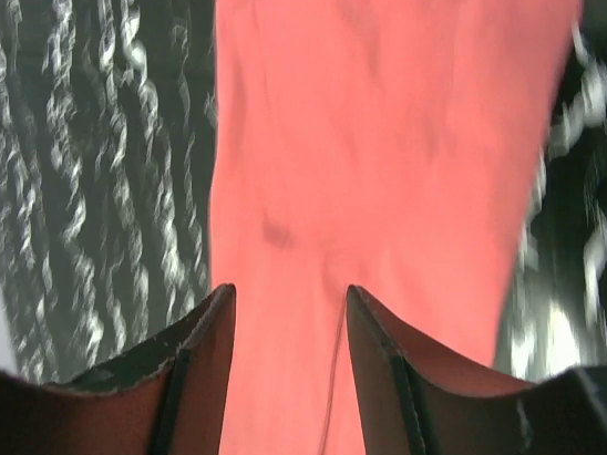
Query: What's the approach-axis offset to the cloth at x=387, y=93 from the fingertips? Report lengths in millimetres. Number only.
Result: 173
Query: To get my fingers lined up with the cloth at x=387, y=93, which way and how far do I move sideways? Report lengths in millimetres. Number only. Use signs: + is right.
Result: 63
